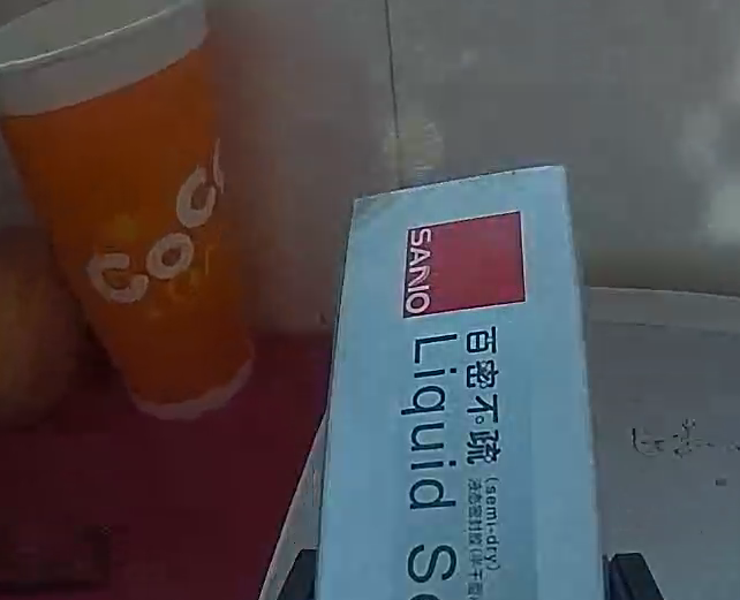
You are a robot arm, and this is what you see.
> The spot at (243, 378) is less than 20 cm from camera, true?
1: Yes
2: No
2
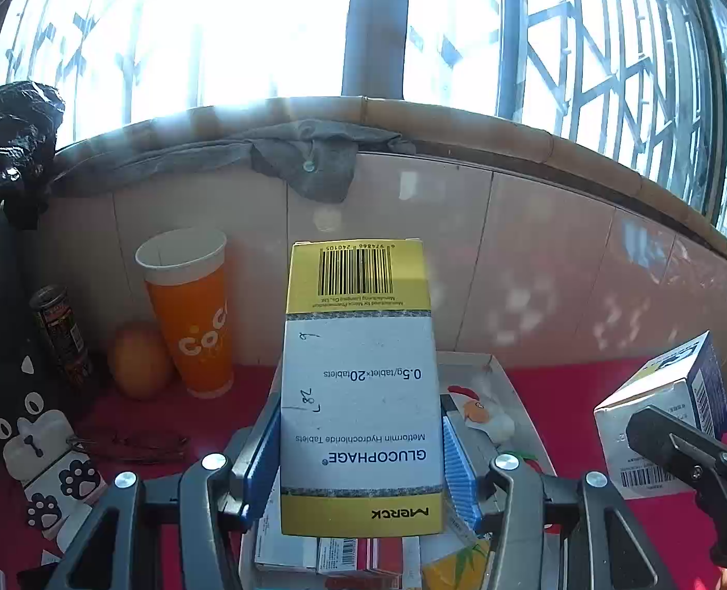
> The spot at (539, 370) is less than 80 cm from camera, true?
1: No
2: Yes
2
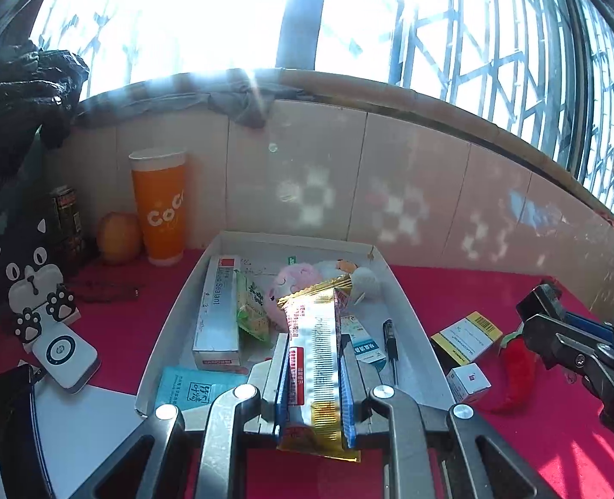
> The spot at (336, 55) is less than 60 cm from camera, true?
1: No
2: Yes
2
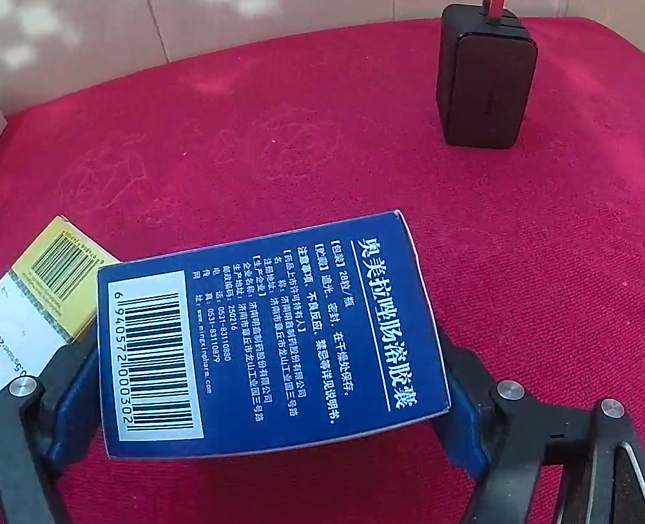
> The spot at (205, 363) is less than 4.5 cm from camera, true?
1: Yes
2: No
2
